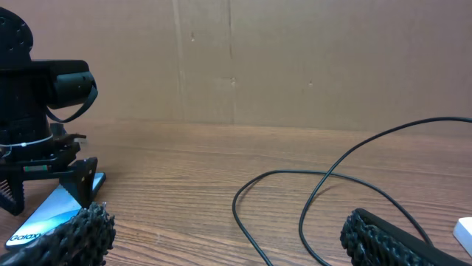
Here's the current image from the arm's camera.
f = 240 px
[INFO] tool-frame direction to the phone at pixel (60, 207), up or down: down
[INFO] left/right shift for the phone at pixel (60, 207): 27.0cm left
